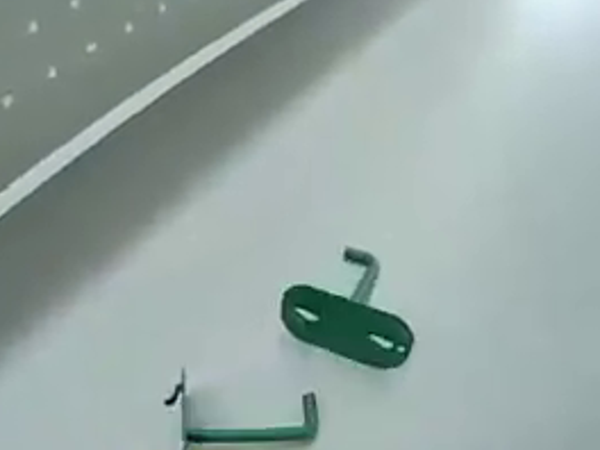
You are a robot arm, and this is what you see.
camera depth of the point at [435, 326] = 0.16 meters
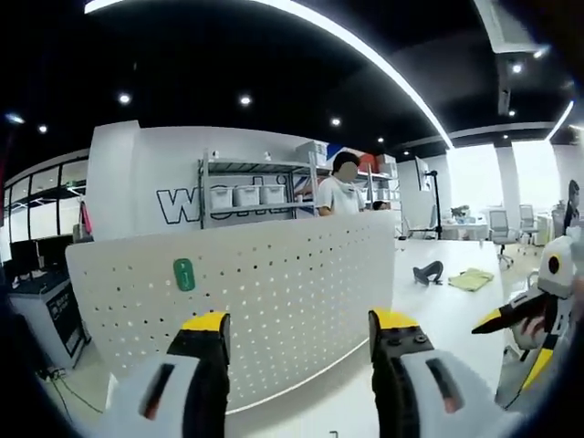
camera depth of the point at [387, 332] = 0.07 meters
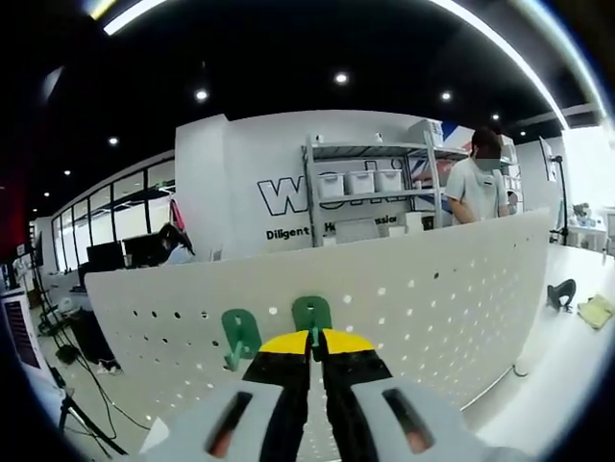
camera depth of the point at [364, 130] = 2.55 meters
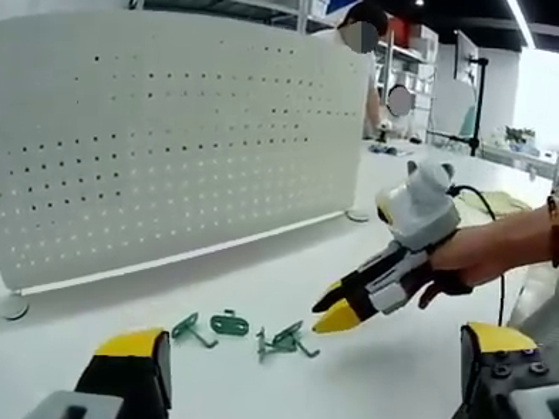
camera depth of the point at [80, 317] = 0.31 meters
